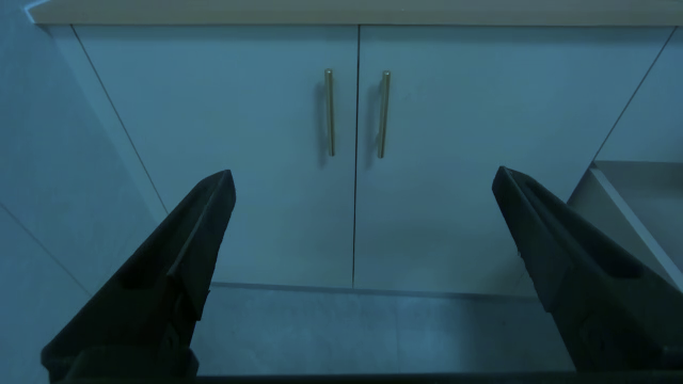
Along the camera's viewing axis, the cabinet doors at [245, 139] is 60.5 cm out.
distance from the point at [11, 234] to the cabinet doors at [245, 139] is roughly 34.3 cm
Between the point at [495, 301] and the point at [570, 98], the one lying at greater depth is the point at [495, 301].
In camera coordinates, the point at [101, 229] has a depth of 60.8 cm.
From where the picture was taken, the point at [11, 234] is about 44.6 cm away.
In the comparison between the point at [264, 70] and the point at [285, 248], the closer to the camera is the point at [264, 70].
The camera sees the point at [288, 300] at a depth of 103.8 cm.
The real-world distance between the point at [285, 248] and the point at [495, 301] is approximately 64.8 cm.
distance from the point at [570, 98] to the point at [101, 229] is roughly 80.5 cm
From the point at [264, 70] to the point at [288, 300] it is 72.4 cm.
